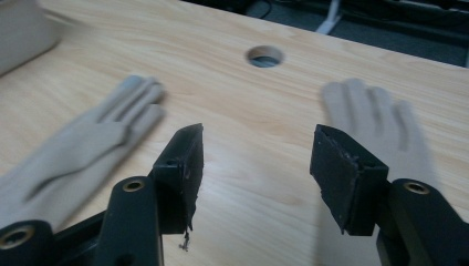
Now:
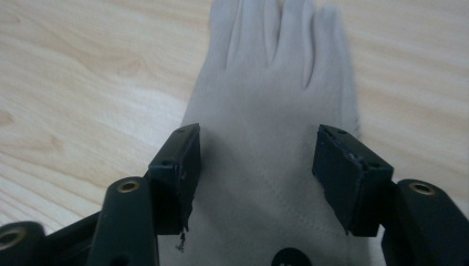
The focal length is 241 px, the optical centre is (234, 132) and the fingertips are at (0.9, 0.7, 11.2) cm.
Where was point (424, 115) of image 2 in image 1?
out of view
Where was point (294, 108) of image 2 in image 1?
[394, 162]
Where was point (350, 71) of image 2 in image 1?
[426, 141]
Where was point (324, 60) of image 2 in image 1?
[412, 134]
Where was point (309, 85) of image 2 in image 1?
[404, 149]
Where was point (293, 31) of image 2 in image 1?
[387, 114]
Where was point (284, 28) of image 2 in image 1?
[381, 111]
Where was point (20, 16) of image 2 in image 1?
[191, 89]
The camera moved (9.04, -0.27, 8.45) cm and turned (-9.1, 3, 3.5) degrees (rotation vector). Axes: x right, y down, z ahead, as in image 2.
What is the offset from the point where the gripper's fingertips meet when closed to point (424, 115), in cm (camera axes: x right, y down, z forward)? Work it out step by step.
In image 1: out of view, so can't triangulate
Estimated depth: about 12.7 cm
Right of the camera = (x - centre x) * depth / focal length = (424 - 234) * 12.7 / 241 = 10.0 cm
Down from the camera = (y - centre y) * depth / focal length = (115 - 132) * 12.7 / 241 = -0.9 cm
Offset = (right, down, depth) - fingertips = (10.0, -0.9, 12.7) - (0.9, 0.7, 11.2) = (9.1, -1.6, 1.5) cm
Between the fingers? no
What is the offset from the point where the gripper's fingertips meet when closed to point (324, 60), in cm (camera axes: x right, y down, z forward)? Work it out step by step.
In image 1: (412, 134)
Lens distortion: small
Without the rotation = (412, 134) rotated by (9.1, -3, -3.5) degrees = (394, 86)
Disparity in x = 394 - 324 = 70 px
Pixels from centre = 394 - 234 = 160 px
Depth = (focal length * move right - pixels from centre * move ahead) / disparity = (241 * 9.04 - 160 * 8.45) / 70 = (2178.64 - 1352) / 70 = 826.64 / 70 = 11.8 cm
Right of the camera = (x - centre x) * depth / focal length = (324 - 234) * 11.8 / 241 = 4.4 cm
Down from the camera = (y - centre y) * depth / focal length = (60 - 132) * 11.8 / 241 = -3.5 cm
Offset = (right, down, depth) - fingertips = (4.4, -3.5, 11.8) - (0.9, 0.7, 11.2) = (3.5, -4.2, 0.6) cm
Between the fingers? no
